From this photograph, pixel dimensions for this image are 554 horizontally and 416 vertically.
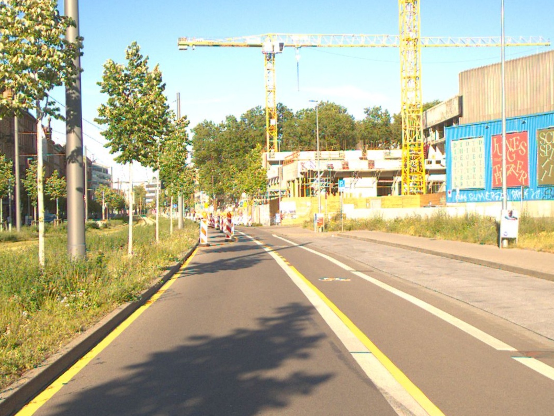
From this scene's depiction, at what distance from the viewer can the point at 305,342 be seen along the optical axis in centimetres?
1022

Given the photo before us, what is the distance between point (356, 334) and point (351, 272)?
11.4 metres

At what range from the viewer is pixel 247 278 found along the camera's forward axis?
790 inches

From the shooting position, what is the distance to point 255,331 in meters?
11.0

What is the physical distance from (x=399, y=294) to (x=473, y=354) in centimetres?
673

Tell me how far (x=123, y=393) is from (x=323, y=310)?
652cm

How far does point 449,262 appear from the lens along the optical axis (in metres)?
24.5

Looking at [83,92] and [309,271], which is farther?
[309,271]

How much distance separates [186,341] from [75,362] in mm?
1756

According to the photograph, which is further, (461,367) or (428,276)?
(428,276)

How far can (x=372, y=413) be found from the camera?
21.7 feet

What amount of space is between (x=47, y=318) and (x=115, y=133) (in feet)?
46.6

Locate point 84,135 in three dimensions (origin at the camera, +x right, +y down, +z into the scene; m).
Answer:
(-3.83, -1.37, 16.81)

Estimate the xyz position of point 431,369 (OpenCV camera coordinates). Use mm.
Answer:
(1561, 1552, 8513)

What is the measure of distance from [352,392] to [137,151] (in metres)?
18.5

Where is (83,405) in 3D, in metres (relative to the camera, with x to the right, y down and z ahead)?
(-1.55, 1.51, 6.77)

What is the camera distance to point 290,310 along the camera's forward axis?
1351cm

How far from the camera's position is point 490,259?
23.2 m

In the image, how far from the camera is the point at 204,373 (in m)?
8.17

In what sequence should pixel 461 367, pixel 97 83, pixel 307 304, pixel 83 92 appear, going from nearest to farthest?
pixel 461 367
pixel 307 304
pixel 83 92
pixel 97 83

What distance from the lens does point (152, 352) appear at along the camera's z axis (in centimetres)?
937

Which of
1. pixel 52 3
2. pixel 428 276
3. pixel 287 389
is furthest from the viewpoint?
pixel 428 276

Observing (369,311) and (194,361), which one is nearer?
(194,361)
